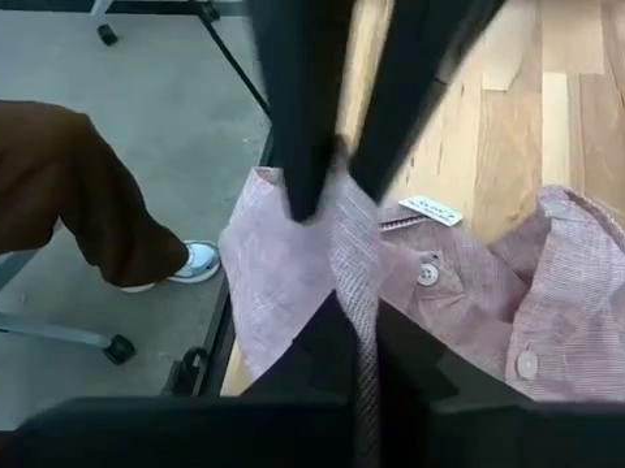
The spot at x=610, y=65 is how far from the camera (metres)?
Answer: It's about 0.312 m away.
Need depth of the pink shirt @ x=353, y=306 from the camera. Measure in metres.
Answer: Estimated at 0.087 m.
Give the depth of the spot at x=569, y=174 relative to the camera. Measure in metres.
Answer: Close to 0.283 m.
What's the depth of the spot at x=168, y=354 in this frame (metres)?
Answer: Close to 1.009 m.
Verify: the spot at x=344, y=286 has smaller depth from the camera than the spot at x=100, y=204. Yes or no?
Answer: yes
So how far away from us is the spot at x=219, y=225 in this picture (metres)?
Answer: 1.146 m from the camera.
What is the distance between the pink shirt @ x=353, y=306 and the spot at x=610, y=65, measured point to point (metres)?
Answer: Looks like 0.342 m.
Distance between the spot at x=100, y=204 and the spot at x=550, y=147 please
Measure in metres.
Answer: About 0.752 m apart.
